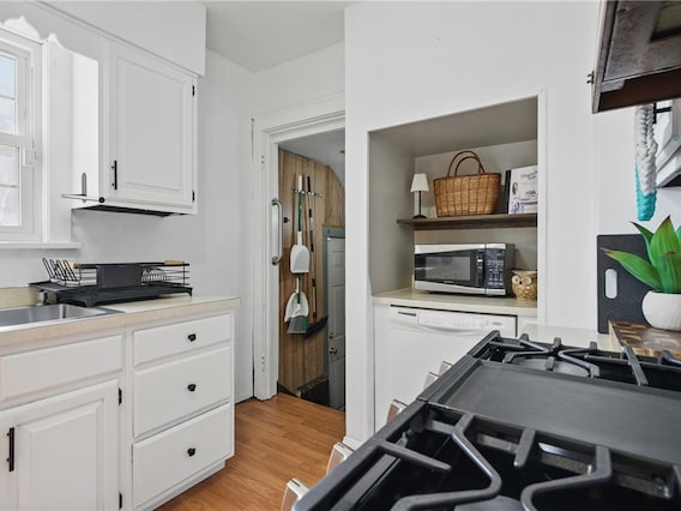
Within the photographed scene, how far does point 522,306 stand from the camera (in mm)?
1781

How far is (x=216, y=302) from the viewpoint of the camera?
1.80 meters

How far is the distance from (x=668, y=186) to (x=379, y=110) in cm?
131

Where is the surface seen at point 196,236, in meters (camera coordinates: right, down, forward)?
(-0.99, -0.13, 2.51)

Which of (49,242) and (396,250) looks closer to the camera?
(49,242)

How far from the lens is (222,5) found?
2.13 m

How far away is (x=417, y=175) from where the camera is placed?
94.0 inches

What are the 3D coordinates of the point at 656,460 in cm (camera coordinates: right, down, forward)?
(30, 20, 38)

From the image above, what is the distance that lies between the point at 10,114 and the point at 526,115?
250cm

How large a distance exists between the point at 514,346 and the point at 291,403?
231cm

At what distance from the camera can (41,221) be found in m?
1.77

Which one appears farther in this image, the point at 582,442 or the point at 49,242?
the point at 49,242

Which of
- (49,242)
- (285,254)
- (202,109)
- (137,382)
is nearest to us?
(137,382)

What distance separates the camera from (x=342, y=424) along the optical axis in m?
2.48

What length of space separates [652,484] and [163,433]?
1.70 meters

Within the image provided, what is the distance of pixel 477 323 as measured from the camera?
178 centimetres

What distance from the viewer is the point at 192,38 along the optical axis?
2.08m

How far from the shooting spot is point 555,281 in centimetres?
164

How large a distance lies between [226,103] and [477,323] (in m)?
2.26

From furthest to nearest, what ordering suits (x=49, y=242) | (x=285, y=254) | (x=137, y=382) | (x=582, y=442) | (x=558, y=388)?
(x=285, y=254) → (x=49, y=242) → (x=137, y=382) → (x=558, y=388) → (x=582, y=442)

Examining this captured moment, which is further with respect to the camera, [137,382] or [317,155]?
[317,155]

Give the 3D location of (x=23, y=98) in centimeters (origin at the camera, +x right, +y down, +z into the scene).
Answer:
(-153, -75, 174)

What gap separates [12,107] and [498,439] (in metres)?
2.35
